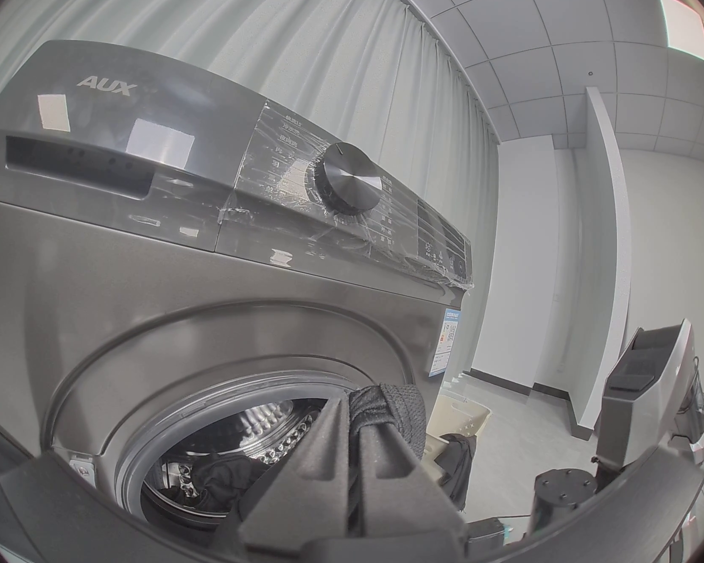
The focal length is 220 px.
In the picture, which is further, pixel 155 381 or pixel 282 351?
pixel 282 351

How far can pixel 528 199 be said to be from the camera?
201.7 cm

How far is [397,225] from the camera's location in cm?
21.5

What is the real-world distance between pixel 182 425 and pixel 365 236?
20.5 cm

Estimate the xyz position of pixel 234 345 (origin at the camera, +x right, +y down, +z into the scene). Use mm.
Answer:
(-86, 47, 146)

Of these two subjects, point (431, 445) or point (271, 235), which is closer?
point (271, 235)

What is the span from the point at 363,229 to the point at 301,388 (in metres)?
0.147

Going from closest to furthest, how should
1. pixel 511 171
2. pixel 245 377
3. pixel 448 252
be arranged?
pixel 245 377, pixel 448 252, pixel 511 171

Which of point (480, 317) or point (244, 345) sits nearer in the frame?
point (244, 345)

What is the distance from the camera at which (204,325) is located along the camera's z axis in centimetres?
13.1

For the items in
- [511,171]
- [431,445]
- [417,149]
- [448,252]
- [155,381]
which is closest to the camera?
[155,381]

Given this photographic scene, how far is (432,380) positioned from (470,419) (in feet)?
2.120

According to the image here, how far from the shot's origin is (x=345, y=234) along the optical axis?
0.564 feet

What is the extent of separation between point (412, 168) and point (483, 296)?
1.706m

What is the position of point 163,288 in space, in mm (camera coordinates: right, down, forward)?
(-108, 4, 103)

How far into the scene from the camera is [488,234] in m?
2.077

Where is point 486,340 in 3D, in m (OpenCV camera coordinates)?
(1.472, 0.651, 2.161)

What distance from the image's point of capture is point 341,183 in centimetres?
15.1

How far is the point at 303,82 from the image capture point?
643 mm

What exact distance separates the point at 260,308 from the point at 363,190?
0.119m

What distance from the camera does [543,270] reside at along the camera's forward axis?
185.1cm

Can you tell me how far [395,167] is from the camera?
1008 millimetres

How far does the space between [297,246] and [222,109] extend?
0.108m
